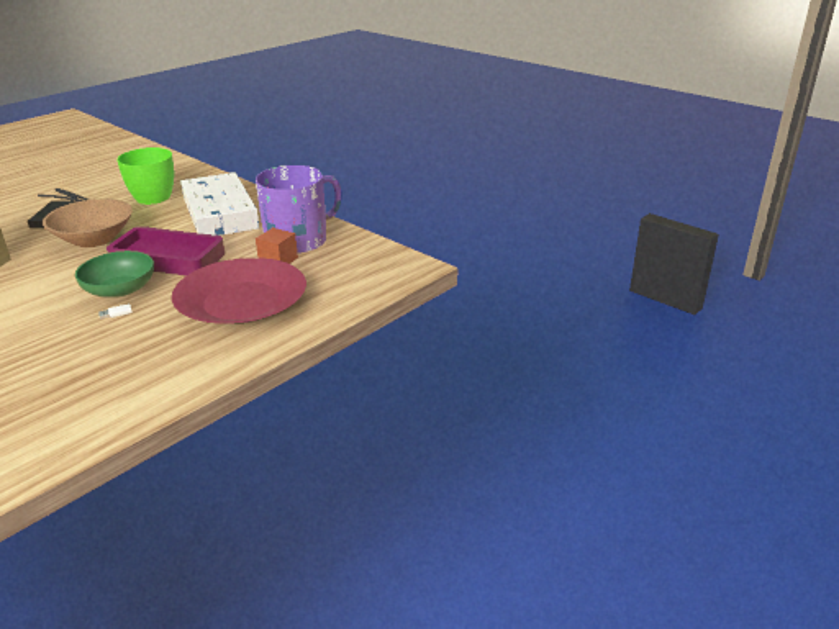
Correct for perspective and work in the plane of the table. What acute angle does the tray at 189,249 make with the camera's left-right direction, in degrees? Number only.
15
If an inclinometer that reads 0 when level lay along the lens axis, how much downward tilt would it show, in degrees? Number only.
32
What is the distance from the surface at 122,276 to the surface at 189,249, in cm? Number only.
10.2
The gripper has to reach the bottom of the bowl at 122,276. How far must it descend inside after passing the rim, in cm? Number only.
2.7
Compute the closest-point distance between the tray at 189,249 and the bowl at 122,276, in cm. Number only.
0.9
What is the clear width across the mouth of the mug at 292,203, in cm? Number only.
9.1
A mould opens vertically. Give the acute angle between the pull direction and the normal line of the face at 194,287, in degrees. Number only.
28
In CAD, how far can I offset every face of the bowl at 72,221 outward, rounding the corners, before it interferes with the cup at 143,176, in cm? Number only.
6.0
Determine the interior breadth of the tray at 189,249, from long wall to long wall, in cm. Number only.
6.4
